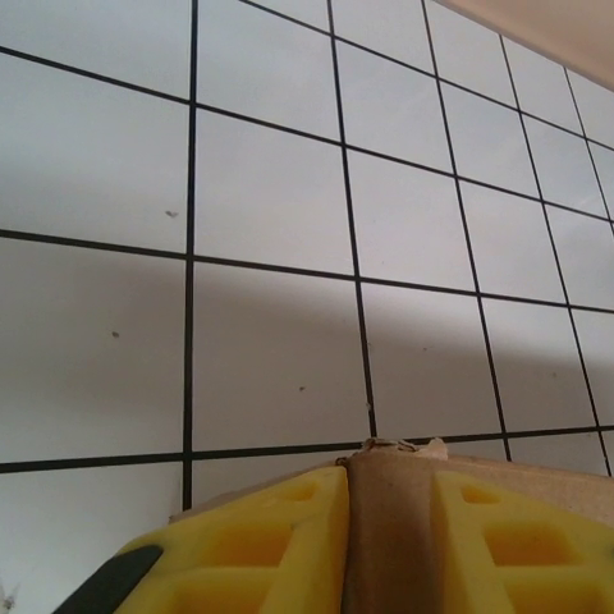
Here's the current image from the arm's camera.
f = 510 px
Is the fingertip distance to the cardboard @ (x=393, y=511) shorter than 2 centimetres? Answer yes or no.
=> yes
